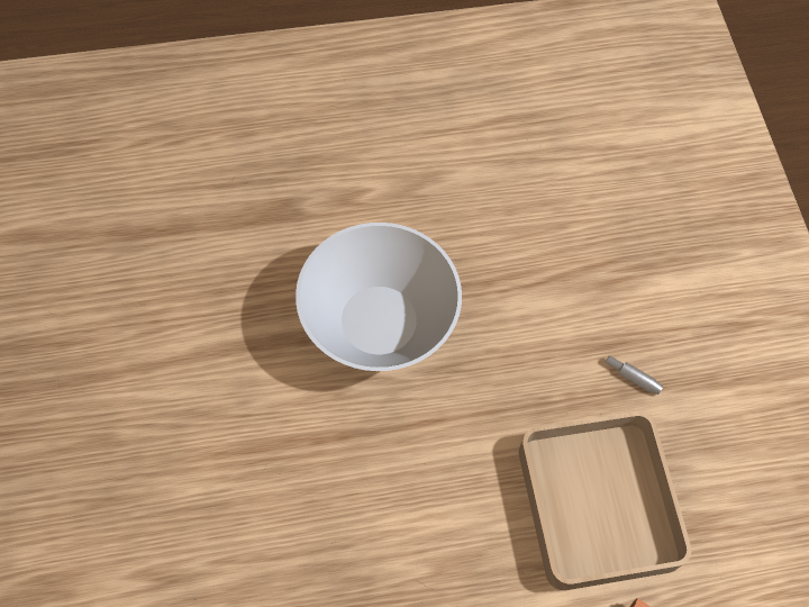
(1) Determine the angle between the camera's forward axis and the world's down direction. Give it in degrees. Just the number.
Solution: 26
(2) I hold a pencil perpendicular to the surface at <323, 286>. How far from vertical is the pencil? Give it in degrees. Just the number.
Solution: 56
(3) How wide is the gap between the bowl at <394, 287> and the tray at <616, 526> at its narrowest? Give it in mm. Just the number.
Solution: 72
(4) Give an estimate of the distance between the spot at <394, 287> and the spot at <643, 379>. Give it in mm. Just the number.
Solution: 168
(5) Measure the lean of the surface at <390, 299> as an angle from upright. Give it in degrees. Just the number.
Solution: 90
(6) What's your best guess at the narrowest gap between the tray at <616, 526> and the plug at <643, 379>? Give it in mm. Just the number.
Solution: 22
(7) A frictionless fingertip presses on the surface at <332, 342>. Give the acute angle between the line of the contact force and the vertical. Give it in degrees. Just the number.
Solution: 57
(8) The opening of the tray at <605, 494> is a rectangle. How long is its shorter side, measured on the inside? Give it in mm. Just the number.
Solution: 76
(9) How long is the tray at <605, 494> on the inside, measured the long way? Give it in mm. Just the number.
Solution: 87
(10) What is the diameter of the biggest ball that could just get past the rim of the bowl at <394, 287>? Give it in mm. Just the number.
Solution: 96
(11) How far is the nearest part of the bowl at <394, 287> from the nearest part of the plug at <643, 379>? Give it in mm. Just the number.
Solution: 102
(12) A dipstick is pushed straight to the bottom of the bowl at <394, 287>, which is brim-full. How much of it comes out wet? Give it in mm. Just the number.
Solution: 37
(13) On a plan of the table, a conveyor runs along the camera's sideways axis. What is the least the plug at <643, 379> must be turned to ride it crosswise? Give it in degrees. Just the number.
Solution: 59
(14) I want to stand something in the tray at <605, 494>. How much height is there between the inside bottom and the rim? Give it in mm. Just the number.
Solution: 18
